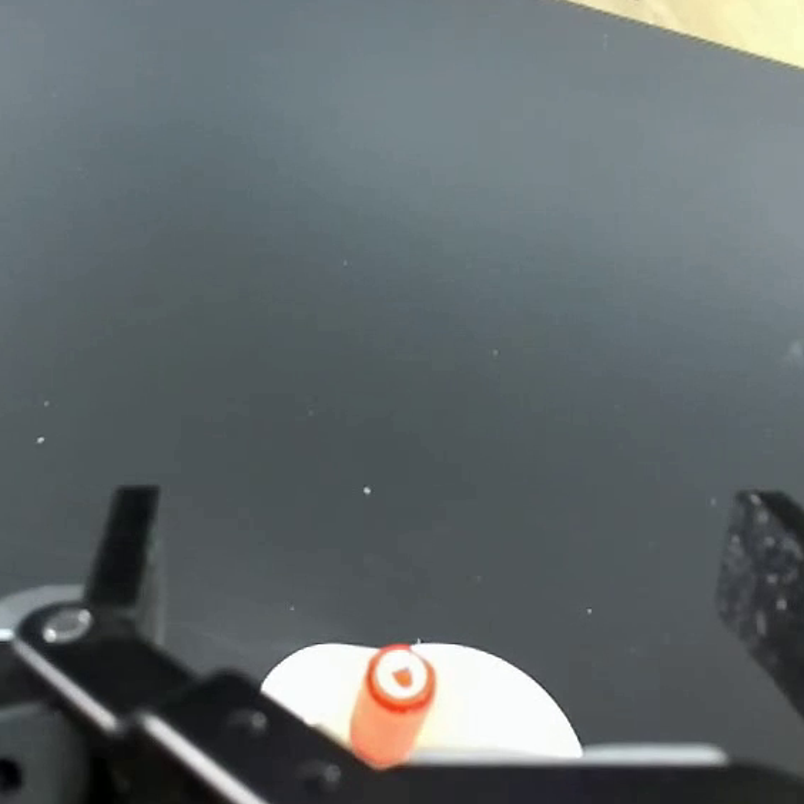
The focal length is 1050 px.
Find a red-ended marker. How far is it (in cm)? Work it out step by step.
Location: (395, 706)
Opposite edges: (357, 694), (425, 716)
Size in pixels = √((425 - 357)² + (716 - 694)²) = 71 px
Real size ≈ 1.7 cm
Depth = focal length × real size / size in pixels = 1050 × 1.7 / 71 = 25.1 cm
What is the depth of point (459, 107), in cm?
40.9
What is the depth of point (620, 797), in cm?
9.2
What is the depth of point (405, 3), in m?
0.408
